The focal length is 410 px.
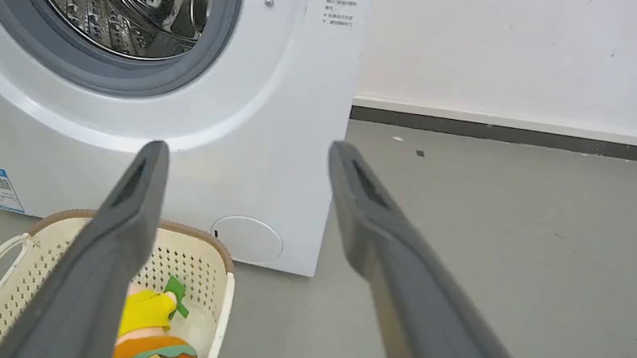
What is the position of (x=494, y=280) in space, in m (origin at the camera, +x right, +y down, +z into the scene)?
(0.290, 0.167, 0.765)

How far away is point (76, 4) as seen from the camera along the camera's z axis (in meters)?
0.680

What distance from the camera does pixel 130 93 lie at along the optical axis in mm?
488

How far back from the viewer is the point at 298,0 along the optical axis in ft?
1.285

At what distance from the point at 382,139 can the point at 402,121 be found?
0.076 metres

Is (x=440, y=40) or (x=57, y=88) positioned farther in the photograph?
(x=440, y=40)

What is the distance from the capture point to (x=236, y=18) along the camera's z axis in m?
0.415

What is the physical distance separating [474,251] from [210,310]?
1.599 ft

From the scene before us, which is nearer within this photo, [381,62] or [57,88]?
[57,88]

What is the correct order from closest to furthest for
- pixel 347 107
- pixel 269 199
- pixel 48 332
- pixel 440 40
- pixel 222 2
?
pixel 48 332 < pixel 222 2 < pixel 347 107 < pixel 269 199 < pixel 440 40

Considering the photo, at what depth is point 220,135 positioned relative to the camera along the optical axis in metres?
0.499

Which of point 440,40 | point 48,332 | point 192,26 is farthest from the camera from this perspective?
point 440,40

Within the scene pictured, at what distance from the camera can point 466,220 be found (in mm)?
863

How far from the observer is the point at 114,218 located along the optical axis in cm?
8.0

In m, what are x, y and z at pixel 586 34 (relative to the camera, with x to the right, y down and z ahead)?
(0.541, -0.297, 0.891)

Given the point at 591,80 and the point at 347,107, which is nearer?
the point at 347,107

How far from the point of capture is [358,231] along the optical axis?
93 millimetres

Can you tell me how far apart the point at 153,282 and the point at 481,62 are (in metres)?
0.811

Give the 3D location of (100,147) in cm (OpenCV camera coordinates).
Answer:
(-30.7, -4.2, 53.0)

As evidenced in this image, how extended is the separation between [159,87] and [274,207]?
8.90 inches

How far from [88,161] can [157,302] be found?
0.746 feet

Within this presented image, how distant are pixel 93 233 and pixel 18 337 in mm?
23

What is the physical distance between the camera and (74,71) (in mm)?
474
